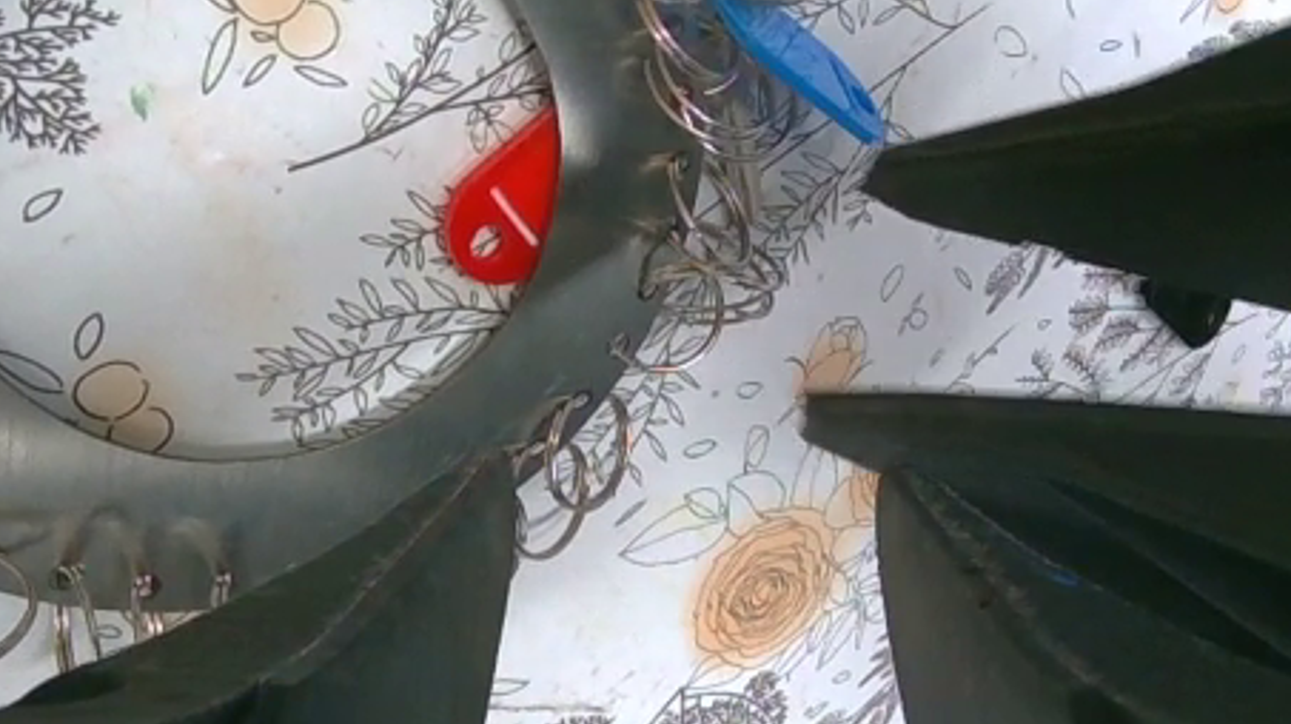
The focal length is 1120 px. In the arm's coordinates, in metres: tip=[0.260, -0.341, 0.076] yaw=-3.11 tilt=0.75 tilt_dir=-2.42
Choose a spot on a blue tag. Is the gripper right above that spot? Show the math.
Blue tag: at (770, 35)
Where the gripper would land: (506, 342)
Offset right in the picture ≈ 0.042 m
Offset up in the picture ≈ 0.050 m
Picture right, in the arm's axes = (cos(yaw), sin(yaw)) = (cos(-3.11), sin(-3.11)) = (-1.000, -0.032)
Picture up, in the arm's axes = (-sin(yaw), cos(yaw)) = (0.032, -1.000)
Move = offset right * picture right + offset up * picture up = 0.042 * (-1.000, -0.032) + 0.050 * (0.032, -1.000) = (-0.040, -0.051) m
New position = tip + move = (0.260, -0.341) + (-0.040, -0.051) = (0.220, -0.392) m
Distance to move = sqrt((-0.040)^2 + (-0.051)^2) = 0.065 m
Lined up (within 0.02 m)? 0.065 >= 0.02, so no
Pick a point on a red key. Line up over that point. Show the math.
Red key: at (500, 209)
Where the gripper would land: (506, 342)
Offset right in the picture ≈ 0.000 m
Offset up in the picture ≈ 0.024 m
Picture right, in the arm's axes = (cos(yaw), sin(yaw)) = (cos(-3.11), sin(-3.11)) = (-1.000, -0.032)
Picture up, in the arm's axes = (-sin(yaw), cos(yaw)) = (0.032, -1.000)
Move = offset right * picture right + offset up * picture up = 0.000 * (-1.000, -0.032) + 0.024 * (0.032, -1.000) = (0.001, -0.024) m
New position = tip + move = (0.260, -0.341) + (0.001, -0.024) = (0.261, -0.365) m
Distance to move = sqrt(0.001^2 + (-0.024)^2) = 0.024 m
Lined up to begin with (within 0.02 m)? 0.024 >= 0.02, so no
